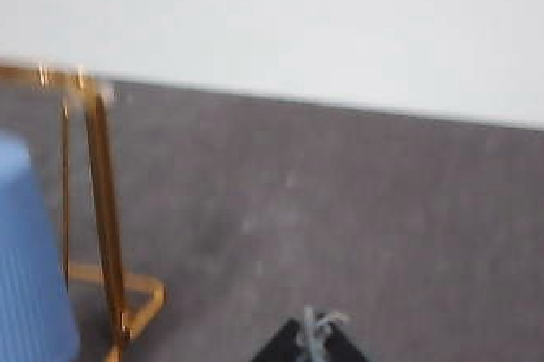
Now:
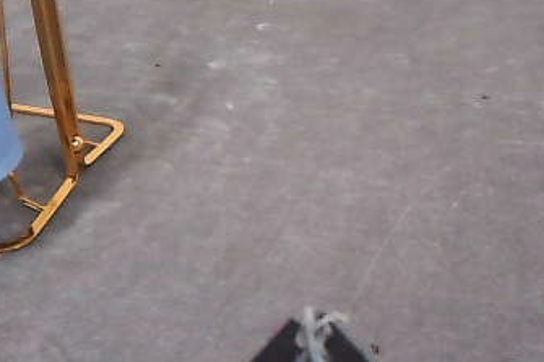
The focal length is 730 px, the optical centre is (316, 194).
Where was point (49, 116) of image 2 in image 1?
[99, 285]
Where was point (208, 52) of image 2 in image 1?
[242, 211]
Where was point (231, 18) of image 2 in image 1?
[263, 173]
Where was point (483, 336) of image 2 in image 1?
out of view
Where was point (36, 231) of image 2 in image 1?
out of view
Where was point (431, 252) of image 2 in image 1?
out of view
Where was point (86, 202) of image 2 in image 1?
out of view
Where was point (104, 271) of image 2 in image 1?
out of view
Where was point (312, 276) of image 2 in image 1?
out of view
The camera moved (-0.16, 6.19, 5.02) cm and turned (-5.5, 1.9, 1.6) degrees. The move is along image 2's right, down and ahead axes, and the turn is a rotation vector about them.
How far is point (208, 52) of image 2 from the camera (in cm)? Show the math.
Same point in image 1: (242, 211)
Lens distortion: small
Corrected for the turn = (242, 211) rotated by (5.5, -1.9, -1.6) degrees = (217, 143)
Shift in y = 143 - 52 = 91 px
Pixels from centre = 143 - 194 = -51 px
Depth = (focal length * move down - pixels from centre * move ahead) / shift = (730 * 6.19 - (-51) * 5.02) / 91 = (4518.7 - (-256.02)) / 91 = 4774.72 / 91 = 52.5 cm
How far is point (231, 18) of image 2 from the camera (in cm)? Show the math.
Same point in image 1: (263, 173)
Lens distortion: small
Corrected for the turn = (263, 173) rotated by (5.5, -1.9, -1.6) degrees = (237, 104)
Shift in y = 104 - 18 = 86 px
Pixels from centre = 104 - 194 = -90 px
Depth = (focal length * move down - pixels from centre * move ahead) / shift = (730 * 6.19 - (-90) * 5.02) / 86 = (4518.7 - (-451.8)) / 86 = 4970.5 / 86 = 57.8 cm
